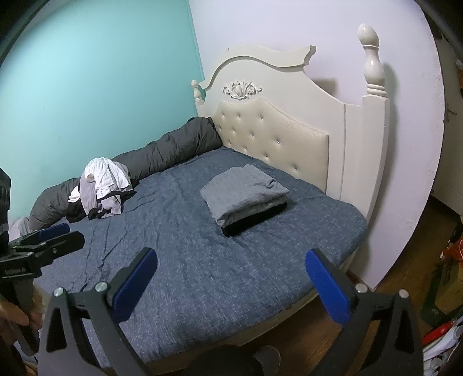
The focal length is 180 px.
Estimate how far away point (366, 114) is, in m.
0.314
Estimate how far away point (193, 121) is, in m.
1.176
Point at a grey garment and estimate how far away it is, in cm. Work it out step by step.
Location: (240, 192)
Opposite edges: (207, 205), (274, 178)
Apparent size = √((274 − 207)² + (205 − 178)²) = 72 px
Physical size ≈ 22.7 cm
Distance = focal length × physical size / apparent size = 180 × 22.7 / 72 = 56.8 cm
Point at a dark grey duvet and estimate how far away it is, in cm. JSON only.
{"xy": [213, 286], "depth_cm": 38.6}
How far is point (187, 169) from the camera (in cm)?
107.8
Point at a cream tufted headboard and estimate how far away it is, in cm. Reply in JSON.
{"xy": [269, 112], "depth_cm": 68.1}
